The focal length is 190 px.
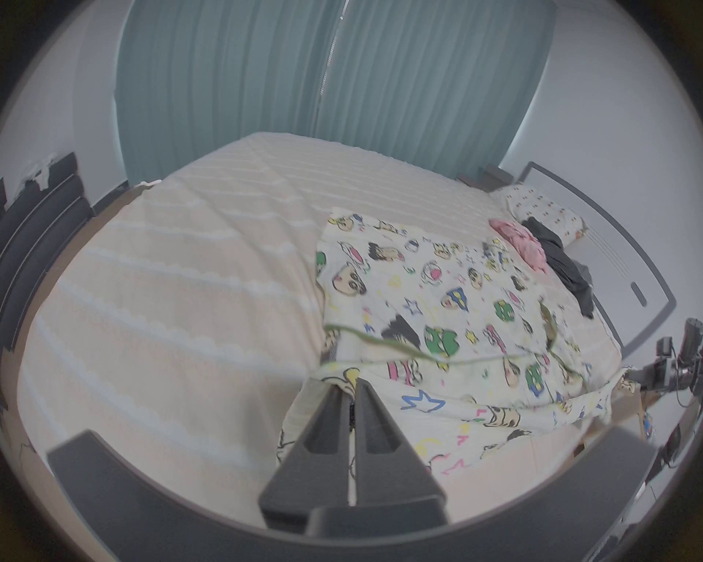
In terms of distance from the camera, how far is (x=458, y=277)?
299mm

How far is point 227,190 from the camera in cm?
32.2

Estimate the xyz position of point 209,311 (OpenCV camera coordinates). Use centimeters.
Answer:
(-13.8, 2.9, 15.9)

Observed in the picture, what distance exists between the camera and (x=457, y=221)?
20.44 inches

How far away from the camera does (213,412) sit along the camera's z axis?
0.105 m

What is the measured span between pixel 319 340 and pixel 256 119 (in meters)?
1.450

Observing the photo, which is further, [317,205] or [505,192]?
[505,192]

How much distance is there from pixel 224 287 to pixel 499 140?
2.120m

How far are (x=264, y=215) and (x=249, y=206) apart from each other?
0.046m

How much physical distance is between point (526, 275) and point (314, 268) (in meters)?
0.530

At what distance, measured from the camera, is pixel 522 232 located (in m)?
0.512

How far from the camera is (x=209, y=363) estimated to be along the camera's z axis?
0.128m

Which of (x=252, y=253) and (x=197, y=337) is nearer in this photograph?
(x=197, y=337)

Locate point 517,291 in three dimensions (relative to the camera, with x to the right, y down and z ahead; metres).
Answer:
(0.364, 0.020, 0.334)

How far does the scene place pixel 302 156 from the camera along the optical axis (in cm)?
59.3

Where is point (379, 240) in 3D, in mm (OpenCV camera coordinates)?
(47, -70, 310)

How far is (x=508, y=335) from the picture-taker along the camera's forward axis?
242mm

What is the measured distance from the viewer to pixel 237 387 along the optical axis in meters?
0.124

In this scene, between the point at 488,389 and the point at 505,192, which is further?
the point at 505,192

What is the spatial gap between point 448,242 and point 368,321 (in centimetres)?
30.0

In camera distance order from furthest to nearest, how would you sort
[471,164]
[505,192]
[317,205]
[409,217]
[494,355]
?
[471,164], [505,192], [409,217], [317,205], [494,355]

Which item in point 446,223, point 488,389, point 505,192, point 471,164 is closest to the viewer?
point 488,389

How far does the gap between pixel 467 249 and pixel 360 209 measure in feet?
0.818
